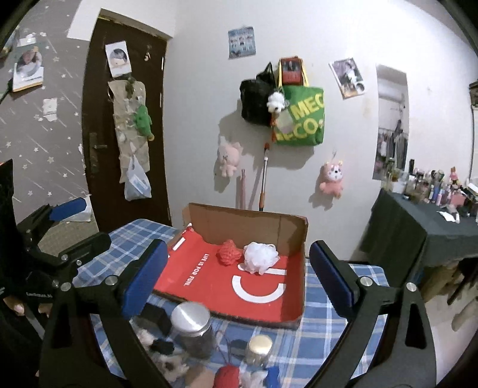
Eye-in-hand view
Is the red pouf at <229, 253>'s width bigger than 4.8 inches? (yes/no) No.
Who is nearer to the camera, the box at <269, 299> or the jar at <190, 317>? The jar.
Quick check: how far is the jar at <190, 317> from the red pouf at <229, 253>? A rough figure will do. About 11 inches.
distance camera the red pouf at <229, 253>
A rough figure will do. About 19 inches.
